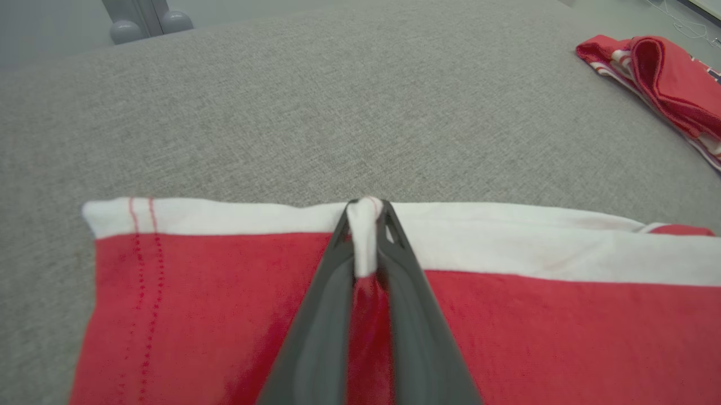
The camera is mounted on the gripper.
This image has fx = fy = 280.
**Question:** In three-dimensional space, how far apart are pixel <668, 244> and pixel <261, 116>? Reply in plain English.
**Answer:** Estimated: 8.1in.

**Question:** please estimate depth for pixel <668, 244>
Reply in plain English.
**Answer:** Somewhere near 4.9in.

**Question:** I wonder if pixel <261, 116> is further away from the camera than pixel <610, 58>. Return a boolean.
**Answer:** false

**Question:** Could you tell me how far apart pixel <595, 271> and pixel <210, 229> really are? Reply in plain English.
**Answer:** 6.3in or so.

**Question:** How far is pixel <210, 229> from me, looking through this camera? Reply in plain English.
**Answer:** I'd estimate 4.0in.

